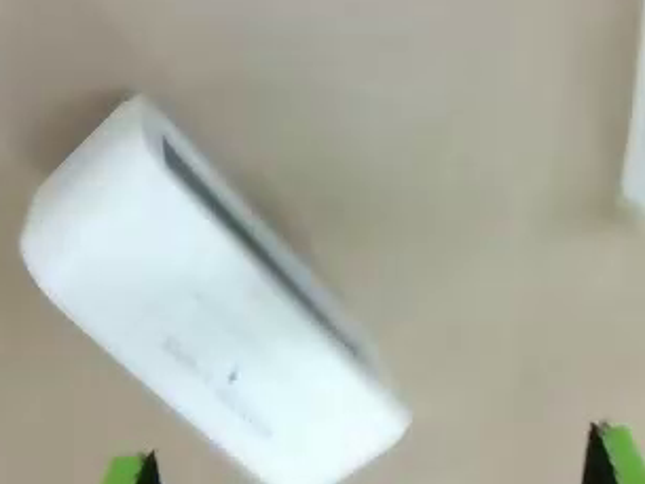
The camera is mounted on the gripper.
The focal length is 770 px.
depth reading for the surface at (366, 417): 240 mm
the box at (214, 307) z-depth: 211 mm
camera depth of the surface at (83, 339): 283 mm
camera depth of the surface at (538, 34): 285 mm
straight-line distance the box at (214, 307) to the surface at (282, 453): 58 mm
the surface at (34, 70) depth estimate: 242 mm
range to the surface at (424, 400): 337 mm
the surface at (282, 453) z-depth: 237 mm
